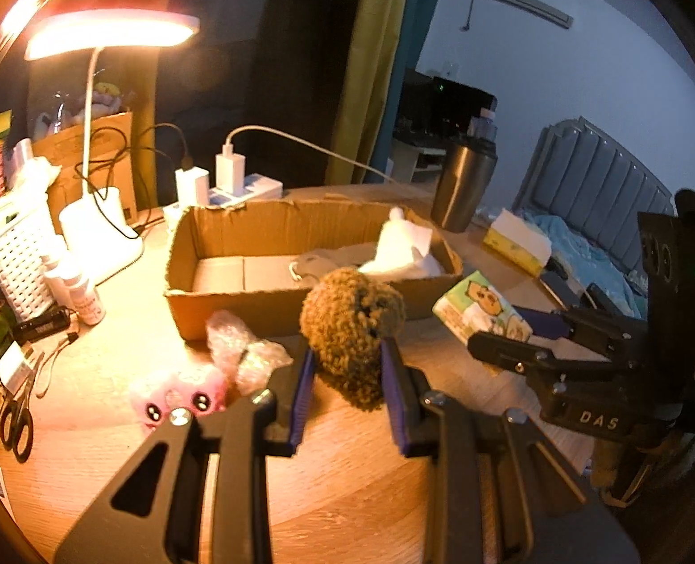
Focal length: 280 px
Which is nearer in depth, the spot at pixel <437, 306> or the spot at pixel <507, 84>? The nearer one is the spot at pixel <437, 306>.
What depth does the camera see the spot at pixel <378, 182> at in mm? The spot at pixel <378, 182> sits about 1132 millimetres away.
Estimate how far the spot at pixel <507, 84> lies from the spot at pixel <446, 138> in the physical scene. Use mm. About 735 millimetres, straight-line.
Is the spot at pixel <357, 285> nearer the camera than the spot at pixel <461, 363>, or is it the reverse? The spot at pixel <357, 285> is in front.
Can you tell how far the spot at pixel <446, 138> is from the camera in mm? 1547 millimetres, roughly.
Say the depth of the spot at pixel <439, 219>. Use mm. 453 millimetres.
